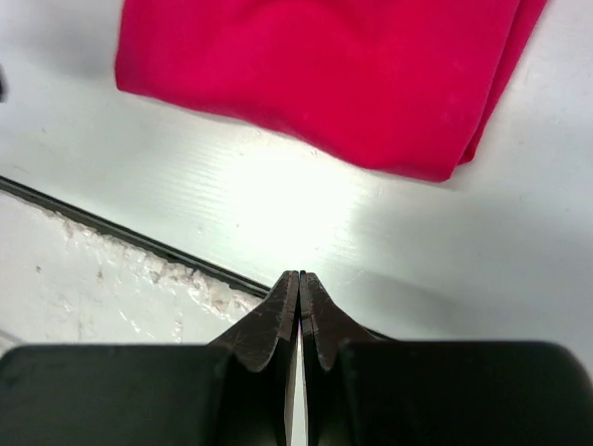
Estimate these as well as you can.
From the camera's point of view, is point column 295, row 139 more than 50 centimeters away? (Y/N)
N

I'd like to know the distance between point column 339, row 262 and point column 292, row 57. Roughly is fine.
10 centimeters

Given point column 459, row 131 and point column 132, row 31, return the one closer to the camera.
Point column 459, row 131

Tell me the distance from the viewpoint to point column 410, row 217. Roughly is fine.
19 centimeters

